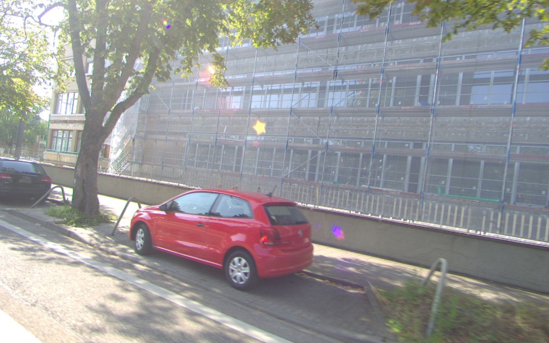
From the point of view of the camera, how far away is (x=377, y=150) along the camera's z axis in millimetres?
16134

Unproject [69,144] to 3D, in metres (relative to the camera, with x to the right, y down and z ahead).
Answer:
(-22.55, -2.79, 36.58)

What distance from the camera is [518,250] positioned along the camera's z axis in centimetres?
668

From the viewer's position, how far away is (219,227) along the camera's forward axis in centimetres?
520

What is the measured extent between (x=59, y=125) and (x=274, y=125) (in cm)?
2919

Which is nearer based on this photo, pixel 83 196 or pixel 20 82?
pixel 83 196

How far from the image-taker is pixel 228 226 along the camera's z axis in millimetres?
5121

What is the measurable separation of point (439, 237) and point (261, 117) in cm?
1629

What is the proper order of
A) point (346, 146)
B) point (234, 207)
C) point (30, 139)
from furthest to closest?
point (30, 139)
point (346, 146)
point (234, 207)

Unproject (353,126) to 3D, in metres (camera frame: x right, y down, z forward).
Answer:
(4.56, -2.51, 18.55)

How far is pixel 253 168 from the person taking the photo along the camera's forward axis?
2014 cm

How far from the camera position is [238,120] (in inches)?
918

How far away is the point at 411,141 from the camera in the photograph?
16.6m

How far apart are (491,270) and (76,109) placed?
4009 cm

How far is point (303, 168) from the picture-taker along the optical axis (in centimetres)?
1819

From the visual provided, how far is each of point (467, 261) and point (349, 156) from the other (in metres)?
10.0

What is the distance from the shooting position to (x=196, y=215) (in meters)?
5.57

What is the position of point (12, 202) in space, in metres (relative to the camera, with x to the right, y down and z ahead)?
(-8.44, 0.99, 10.70)

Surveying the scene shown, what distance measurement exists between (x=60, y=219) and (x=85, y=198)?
0.80 m

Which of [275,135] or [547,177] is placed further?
[275,135]

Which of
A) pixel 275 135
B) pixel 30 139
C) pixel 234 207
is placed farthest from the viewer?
pixel 30 139

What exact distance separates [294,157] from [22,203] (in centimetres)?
1228

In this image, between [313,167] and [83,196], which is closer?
[83,196]
